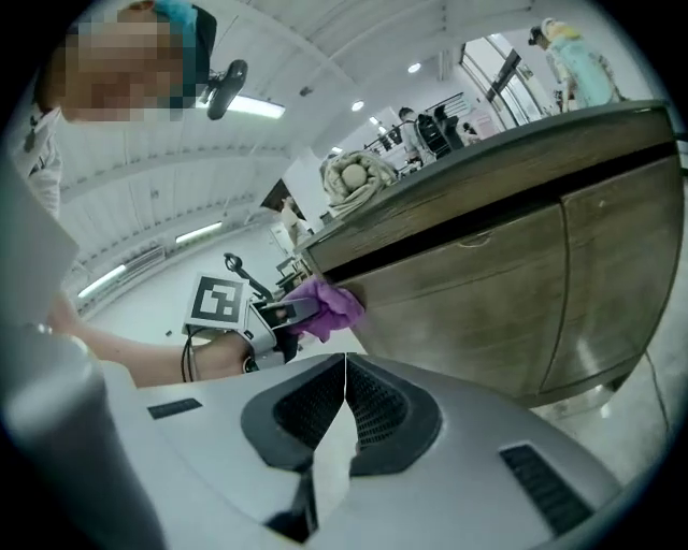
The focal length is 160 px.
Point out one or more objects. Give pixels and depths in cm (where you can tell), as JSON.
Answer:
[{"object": "cloth", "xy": [321, 305], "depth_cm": 27.7}, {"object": "wooden cabinet doors", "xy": [505, 301]}]

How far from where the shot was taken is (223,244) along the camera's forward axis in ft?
13.285

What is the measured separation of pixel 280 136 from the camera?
231.2 centimetres

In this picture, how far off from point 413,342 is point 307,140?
3.818 metres

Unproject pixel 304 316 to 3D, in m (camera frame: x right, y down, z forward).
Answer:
(-0.061, 0.062, 0.234)

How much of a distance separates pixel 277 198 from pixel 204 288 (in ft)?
15.472

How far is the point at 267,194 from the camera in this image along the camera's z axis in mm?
3886

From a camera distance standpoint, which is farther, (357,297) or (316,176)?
(316,176)

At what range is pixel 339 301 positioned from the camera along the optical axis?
0.277 meters

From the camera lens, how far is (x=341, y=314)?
288mm

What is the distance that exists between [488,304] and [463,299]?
3.9cm

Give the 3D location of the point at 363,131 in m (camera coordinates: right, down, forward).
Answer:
(0.396, -3.185, 2.902)

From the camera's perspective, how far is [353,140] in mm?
3039

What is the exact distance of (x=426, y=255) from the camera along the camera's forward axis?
0.652 ft

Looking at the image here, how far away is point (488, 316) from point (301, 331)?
29.6 centimetres

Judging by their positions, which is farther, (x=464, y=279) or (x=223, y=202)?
(x=223, y=202)

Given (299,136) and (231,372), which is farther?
(299,136)

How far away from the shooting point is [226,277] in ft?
0.552
